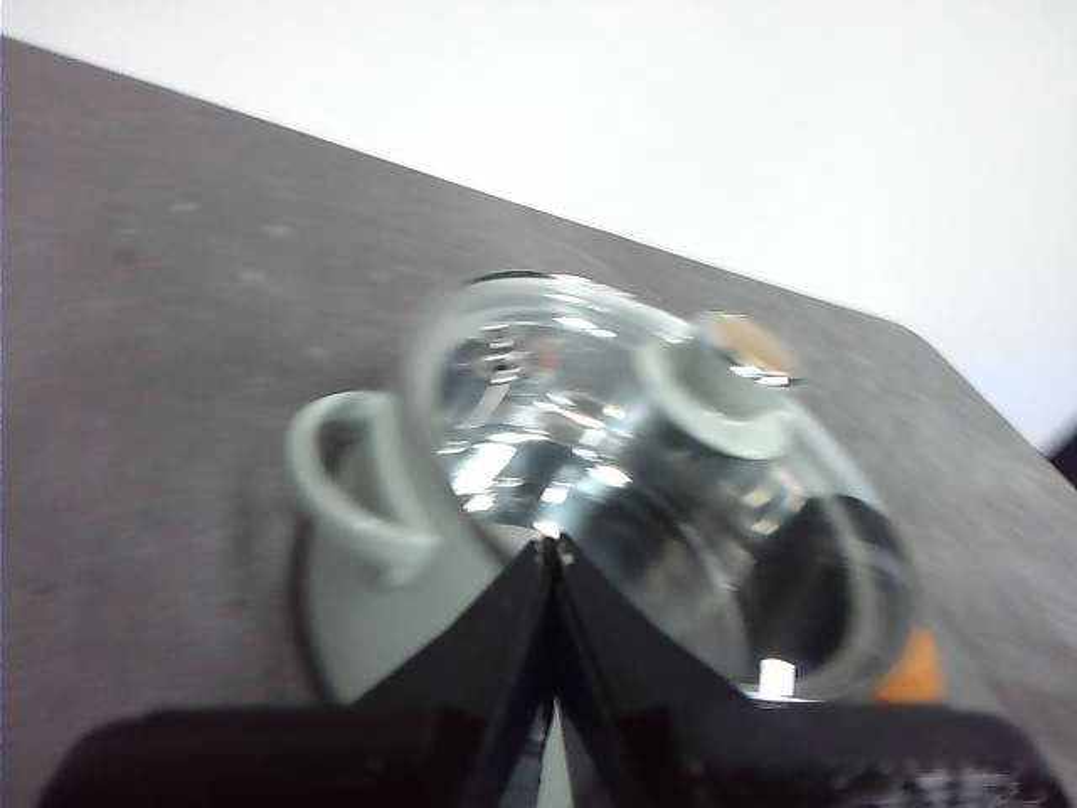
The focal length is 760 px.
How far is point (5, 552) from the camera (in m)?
0.305
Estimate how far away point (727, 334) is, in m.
0.299
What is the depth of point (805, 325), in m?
0.957
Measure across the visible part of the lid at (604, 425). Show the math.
Physical span ≈ 24.3 cm
Edge pixels: (421, 324), (909, 594)
Span in the image = √((909 - 421)² + (594 - 324)²) = 558 px
